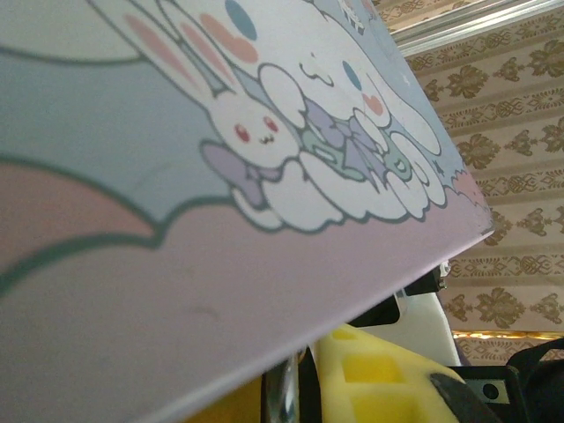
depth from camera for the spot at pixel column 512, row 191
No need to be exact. That's 59 cm.
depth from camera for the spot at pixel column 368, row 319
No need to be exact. That's 18 cm.
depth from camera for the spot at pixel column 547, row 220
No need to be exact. That's 56 cm.
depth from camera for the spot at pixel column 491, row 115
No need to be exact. That's 63 cm.
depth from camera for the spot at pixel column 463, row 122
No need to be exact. That's 65 cm.
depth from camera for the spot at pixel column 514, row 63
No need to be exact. That's 62 cm.
